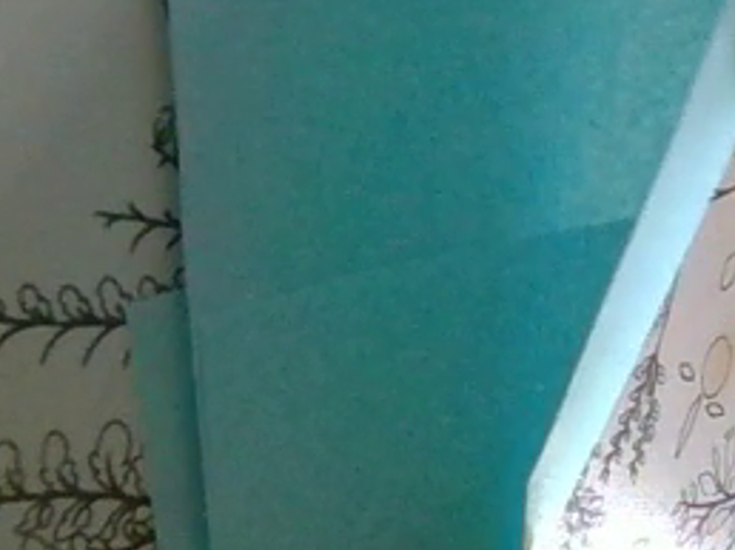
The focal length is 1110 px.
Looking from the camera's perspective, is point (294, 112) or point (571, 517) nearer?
point (294, 112)

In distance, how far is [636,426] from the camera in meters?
0.14

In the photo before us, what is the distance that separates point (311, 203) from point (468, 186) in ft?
0.04

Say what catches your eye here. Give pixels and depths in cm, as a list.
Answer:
- blue paper (411, 38): 8.0 cm

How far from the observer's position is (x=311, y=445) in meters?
0.09

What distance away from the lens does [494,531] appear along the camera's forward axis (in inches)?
3.69

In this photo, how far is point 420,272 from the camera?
86mm

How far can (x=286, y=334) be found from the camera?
0.09 m

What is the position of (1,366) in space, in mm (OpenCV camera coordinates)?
(-23, 6, 74)

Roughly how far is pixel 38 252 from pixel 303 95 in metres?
0.02

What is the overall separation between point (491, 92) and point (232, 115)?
0.02 metres

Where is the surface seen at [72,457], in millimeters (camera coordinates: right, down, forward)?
(-20, 12, 79)

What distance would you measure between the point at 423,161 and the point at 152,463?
3.0 centimetres

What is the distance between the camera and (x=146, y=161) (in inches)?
3.11

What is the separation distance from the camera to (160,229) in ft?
0.27

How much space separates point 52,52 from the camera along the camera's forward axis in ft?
0.24

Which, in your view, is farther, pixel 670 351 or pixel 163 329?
pixel 670 351
